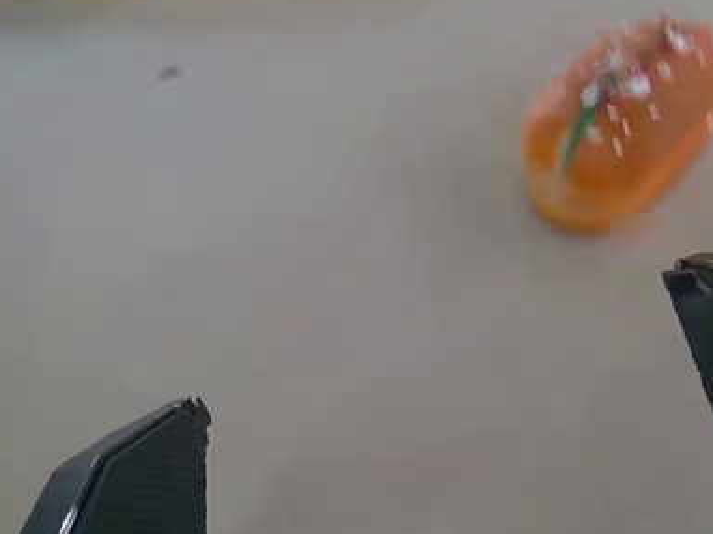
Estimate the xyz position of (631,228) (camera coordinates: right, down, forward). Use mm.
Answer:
(84, -12, 224)

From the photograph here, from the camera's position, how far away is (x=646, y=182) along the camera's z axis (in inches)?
8.13

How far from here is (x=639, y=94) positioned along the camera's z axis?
0.678 feet

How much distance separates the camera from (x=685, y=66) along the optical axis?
0.697 feet

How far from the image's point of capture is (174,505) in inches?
3.60

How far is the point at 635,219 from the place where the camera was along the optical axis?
8.88 inches

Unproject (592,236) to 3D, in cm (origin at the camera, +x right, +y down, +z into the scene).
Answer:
(7.1, -0.9, 22.3)

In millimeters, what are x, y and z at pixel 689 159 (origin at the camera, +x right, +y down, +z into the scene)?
(98, -32, 217)

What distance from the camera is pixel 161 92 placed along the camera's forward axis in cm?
29.0

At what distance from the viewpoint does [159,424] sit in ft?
0.317

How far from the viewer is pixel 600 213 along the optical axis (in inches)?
8.27

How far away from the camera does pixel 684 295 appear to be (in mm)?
94
